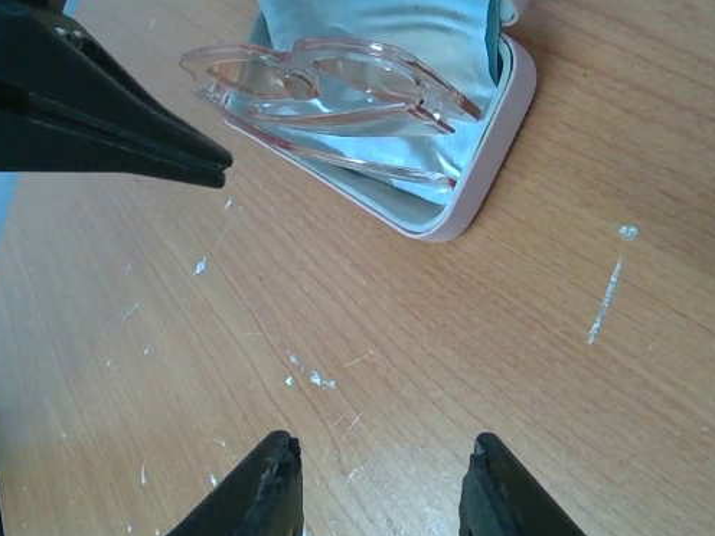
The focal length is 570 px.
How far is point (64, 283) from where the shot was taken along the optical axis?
463mm

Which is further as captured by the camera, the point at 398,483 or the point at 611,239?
the point at 398,483

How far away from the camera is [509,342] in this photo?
16.7 centimetres

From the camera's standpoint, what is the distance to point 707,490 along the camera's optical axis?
0.12 metres

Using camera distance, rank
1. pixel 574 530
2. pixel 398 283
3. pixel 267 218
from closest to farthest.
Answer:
pixel 574 530
pixel 398 283
pixel 267 218

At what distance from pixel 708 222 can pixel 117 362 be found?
1.110 feet

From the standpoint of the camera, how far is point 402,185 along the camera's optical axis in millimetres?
202

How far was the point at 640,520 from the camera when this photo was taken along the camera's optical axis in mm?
134

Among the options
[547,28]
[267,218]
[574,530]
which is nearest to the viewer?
[574,530]

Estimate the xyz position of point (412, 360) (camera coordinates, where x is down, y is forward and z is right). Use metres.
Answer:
(0.032, 0.192, 0.019)

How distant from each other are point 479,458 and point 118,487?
311 millimetres

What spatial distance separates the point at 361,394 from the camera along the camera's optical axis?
20.7 cm

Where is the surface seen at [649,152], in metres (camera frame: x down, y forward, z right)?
(-0.031, 0.146, 0.077)

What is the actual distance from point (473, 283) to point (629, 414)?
60 mm

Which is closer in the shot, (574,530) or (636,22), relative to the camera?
(574,530)

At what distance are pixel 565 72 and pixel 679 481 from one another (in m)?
0.12

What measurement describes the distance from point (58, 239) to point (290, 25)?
13.74 inches

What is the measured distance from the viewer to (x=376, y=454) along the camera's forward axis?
0.648 ft

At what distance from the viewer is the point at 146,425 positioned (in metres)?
0.32

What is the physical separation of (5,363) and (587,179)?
0.57 m

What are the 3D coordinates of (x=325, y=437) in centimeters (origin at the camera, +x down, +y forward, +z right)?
(6.5, 21.7, -1.2)

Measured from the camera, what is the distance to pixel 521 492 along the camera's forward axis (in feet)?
0.24
